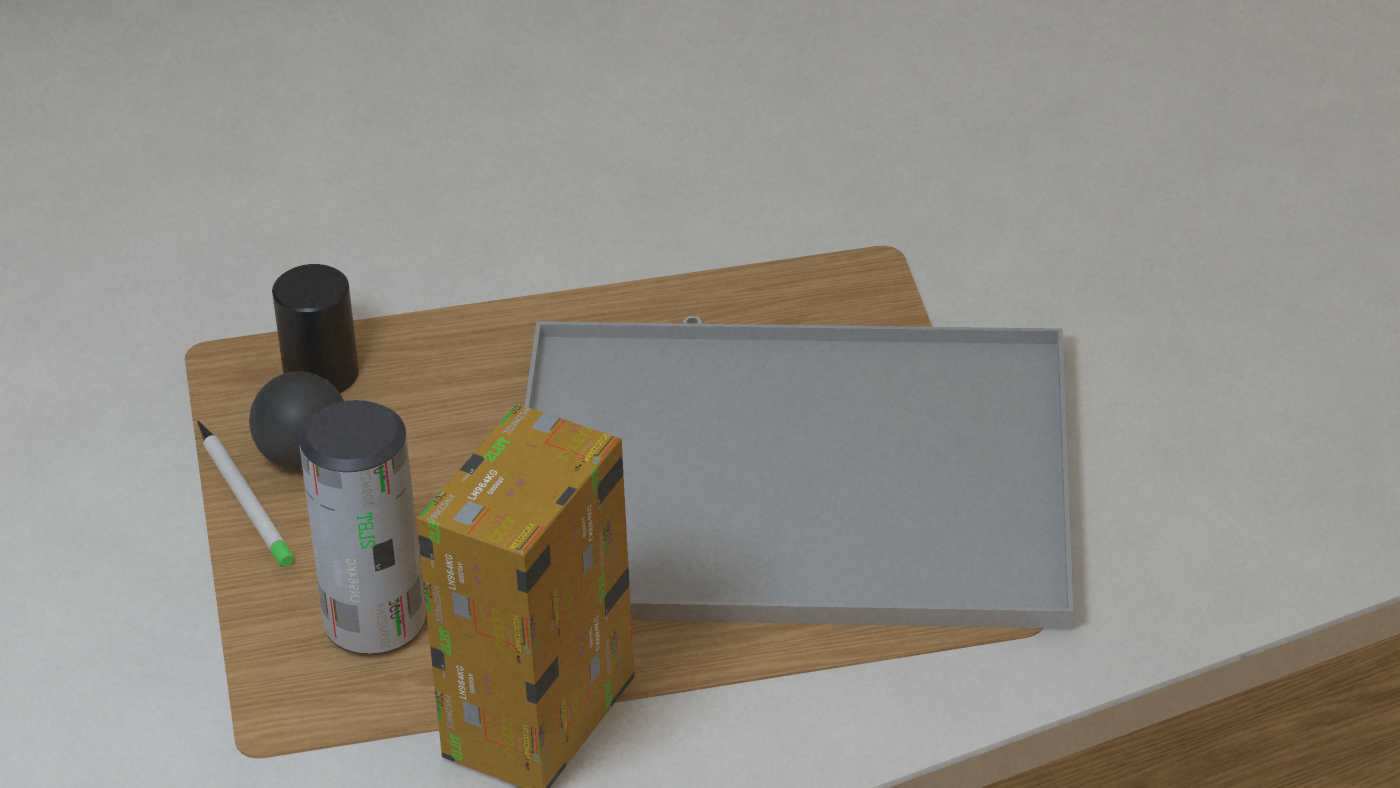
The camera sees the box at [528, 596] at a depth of 1.7 m.
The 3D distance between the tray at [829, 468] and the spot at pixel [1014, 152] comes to 0.3 m.
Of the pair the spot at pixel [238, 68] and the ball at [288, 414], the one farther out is the spot at pixel [238, 68].
